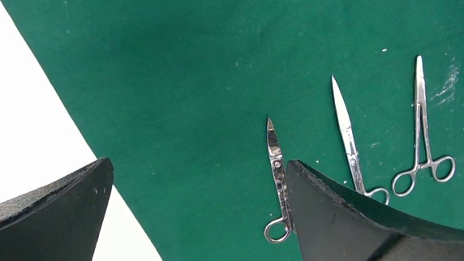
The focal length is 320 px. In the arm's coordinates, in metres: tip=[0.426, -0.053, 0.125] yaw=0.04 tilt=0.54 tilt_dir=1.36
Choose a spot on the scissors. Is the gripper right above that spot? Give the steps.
Scissors: pixel (420, 100)
Where the gripper would land: (186, 104)
Gap right in the picture ~ 0.204 m
Gap up in the picture ~ -0.004 m
Picture right, in the arm's axes = (cos(yaw), sin(yaw)) = (cos(0.04), sin(0.04)) = (0.999, 0.040)
Picture up, in the arm's axes = (-sin(yaw), cos(yaw)) = (-0.040, 0.999)
Move = gap right * picture right + gap up * picture up = 0.204 * (0.999, 0.040) + (-0.004) * (-0.040, 0.999) = (0.204, 0.004) m
Target = tip + move = (0.426, -0.053) + (0.204, 0.004) = (0.630, -0.049) m
Length of the move = sqrt(0.204**2 + 0.004**2) = 0.204 m
Lined up (within 0.02 m)? 0.204 >= 0.02, so no
